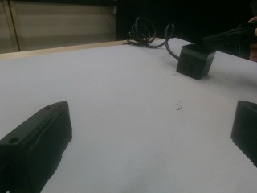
the box at [196, 60] width, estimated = 7.2 cm.
the box at [196, 60] range from camera = 35.5 cm.
